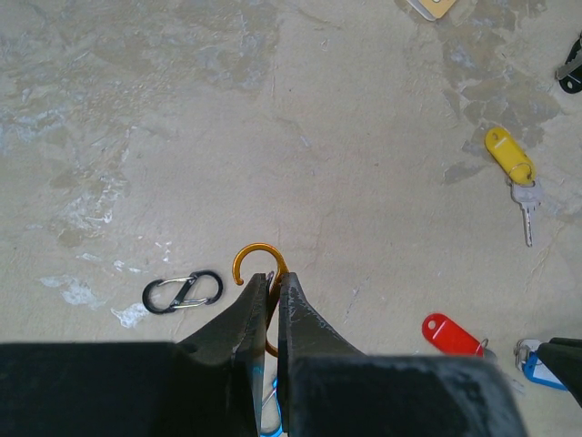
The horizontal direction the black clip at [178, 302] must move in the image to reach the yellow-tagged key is right.
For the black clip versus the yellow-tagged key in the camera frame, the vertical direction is down.
